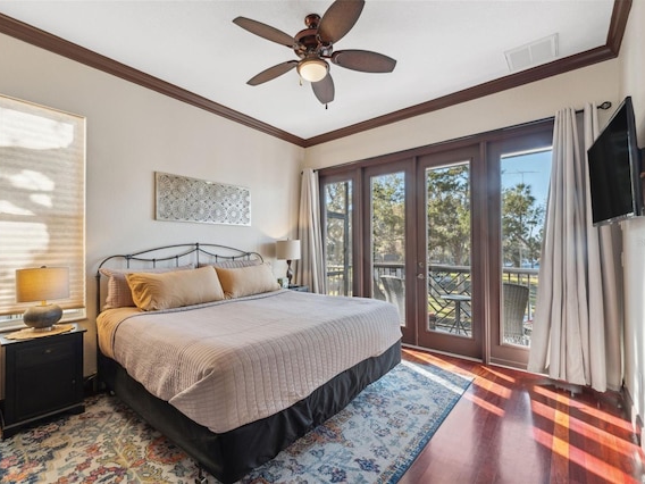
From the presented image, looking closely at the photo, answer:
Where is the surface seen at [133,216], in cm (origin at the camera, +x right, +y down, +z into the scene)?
(-186, -25, 311)

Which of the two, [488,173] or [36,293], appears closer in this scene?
[36,293]

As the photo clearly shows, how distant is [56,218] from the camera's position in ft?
8.59

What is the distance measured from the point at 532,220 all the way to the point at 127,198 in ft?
13.1

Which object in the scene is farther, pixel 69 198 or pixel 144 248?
pixel 144 248

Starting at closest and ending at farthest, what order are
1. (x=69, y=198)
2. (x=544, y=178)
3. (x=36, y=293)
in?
(x=36, y=293) < (x=69, y=198) < (x=544, y=178)

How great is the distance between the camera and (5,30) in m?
2.36

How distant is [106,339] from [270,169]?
116 inches

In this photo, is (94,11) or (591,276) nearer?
(94,11)

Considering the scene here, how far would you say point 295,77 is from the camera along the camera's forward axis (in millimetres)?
3221

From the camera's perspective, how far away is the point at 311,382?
1.95 meters

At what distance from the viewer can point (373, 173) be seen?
4426 mm

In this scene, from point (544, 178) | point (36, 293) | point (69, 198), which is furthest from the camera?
point (544, 178)

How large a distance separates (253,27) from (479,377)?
343cm

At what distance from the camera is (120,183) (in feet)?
9.88

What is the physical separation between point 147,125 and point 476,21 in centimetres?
308

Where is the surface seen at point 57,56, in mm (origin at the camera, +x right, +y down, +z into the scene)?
(-2224, -1556, 2633)

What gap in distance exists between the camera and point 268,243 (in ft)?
14.8

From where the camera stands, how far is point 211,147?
3.81 m

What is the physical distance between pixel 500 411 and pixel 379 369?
92 centimetres

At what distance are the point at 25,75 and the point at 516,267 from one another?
468cm

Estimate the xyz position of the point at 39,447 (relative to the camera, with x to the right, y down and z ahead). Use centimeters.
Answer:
(-176, 127, 195)

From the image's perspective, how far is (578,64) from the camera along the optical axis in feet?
9.57
